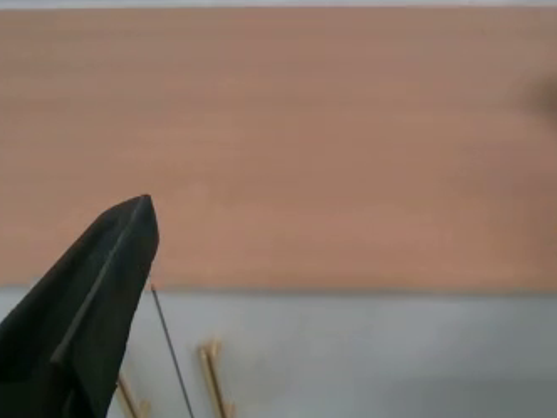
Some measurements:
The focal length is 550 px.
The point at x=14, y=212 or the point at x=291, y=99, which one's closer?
The point at x=14, y=212.
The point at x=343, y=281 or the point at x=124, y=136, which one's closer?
The point at x=343, y=281.
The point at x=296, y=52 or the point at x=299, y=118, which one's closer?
The point at x=299, y=118.
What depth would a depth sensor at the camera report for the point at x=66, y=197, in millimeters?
475 mm.
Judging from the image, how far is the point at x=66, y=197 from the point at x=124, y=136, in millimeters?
99 mm.
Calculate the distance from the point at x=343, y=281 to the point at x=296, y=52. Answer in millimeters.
403 mm.
